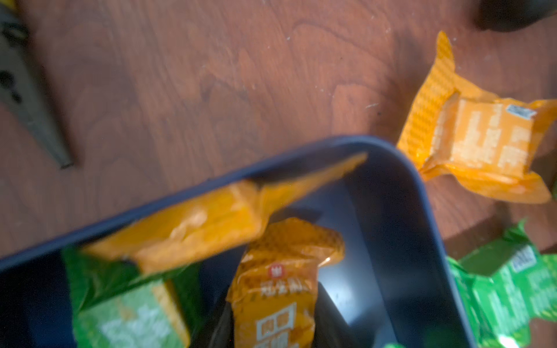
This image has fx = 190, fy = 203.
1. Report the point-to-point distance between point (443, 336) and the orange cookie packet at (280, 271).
roughly 7.1 cm
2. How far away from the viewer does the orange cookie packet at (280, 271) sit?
roughly 6.9 cm
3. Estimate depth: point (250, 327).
roughly 6.4 cm
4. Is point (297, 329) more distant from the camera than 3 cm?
yes
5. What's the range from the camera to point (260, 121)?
roughly 11.5 cm
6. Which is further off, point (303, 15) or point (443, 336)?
point (303, 15)
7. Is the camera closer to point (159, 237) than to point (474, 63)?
yes
